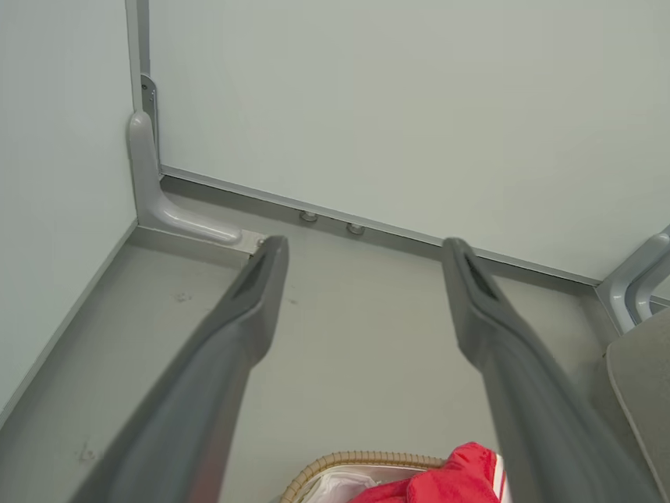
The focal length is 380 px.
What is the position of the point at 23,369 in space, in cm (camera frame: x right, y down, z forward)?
(-31.7, 12.1, 40.2)

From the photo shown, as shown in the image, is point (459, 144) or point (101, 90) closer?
point (101, 90)

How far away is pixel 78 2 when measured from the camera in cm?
31.8

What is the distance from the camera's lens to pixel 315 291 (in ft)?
2.270

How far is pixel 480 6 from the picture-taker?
0.455m

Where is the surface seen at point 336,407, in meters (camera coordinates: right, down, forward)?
(0.005, 0.224, 0.565)

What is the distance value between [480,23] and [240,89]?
0.349 metres

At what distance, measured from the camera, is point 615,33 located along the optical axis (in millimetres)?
461

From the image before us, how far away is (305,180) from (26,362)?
45.2 cm

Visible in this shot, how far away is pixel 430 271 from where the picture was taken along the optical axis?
2.637 feet

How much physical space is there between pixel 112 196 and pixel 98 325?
19.1 cm

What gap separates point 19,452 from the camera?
1.437 ft

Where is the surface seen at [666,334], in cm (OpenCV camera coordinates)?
(47.5, 12.0, 51.6)

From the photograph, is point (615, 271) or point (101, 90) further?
point (615, 271)

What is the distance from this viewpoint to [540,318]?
0.795 m

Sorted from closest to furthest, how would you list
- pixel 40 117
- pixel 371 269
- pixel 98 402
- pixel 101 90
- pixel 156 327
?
pixel 40 117, pixel 101 90, pixel 98 402, pixel 156 327, pixel 371 269

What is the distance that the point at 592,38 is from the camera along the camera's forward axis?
1.538 feet

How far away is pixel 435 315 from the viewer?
0.728 m

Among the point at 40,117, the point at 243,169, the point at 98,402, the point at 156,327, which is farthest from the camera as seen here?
the point at 243,169

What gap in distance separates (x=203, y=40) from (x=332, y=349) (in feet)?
1.625

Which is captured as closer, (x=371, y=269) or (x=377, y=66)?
(x=377, y=66)

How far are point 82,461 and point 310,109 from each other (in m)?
0.537

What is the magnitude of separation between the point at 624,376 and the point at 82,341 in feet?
2.575
